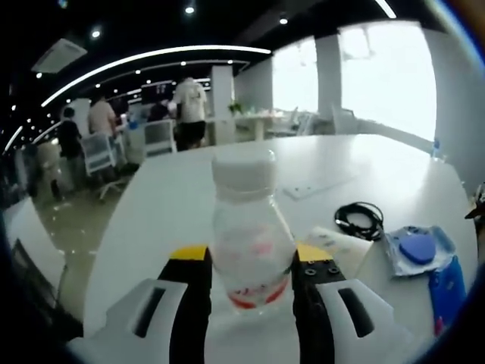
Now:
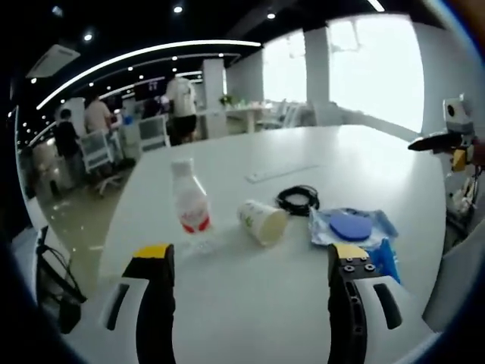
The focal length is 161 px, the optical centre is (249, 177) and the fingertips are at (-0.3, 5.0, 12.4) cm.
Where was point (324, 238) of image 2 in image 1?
[403, 267]
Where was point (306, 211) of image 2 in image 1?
[373, 234]
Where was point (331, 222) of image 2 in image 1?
[402, 245]
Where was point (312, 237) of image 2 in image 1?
[394, 268]
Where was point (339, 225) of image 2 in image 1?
[410, 248]
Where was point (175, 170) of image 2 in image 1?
[217, 180]
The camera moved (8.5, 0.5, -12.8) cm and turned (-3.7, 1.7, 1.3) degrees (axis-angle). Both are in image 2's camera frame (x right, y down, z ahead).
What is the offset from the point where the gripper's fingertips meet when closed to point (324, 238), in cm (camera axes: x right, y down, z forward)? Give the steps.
Same point in image 1: (403, 267)
Lens distortion: too large to triangulate
Depth ~ 26.6 cm
Right of the camera ~ 14.3 cm
Down from the camera ~ 11.5 cm
From the fingertips = (right, down, depth) - fingertips = (14.3, 11.5, 26.6) - (-0.3, 5.0, 12.4) = (14.6, 6.5, 14.2) cm
Is that point where the fingertips would close? no
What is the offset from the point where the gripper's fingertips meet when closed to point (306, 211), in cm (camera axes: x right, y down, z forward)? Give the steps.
Same point in image 1: (373, 234)
Lens distortion: too large to triangulate
Depth ~ 34.3 cm
Right of the camera ~ 12.9 cm
Down from the camera ~ 7.6 cm
From the fingertips = (right, down, depth) - fingertips = (12.9, 7.6, 34.3) - (-0.3, 5.0, 12.4) = (13.2, 2.6, 21.9) cm
Is that point where the fingertips would close? no
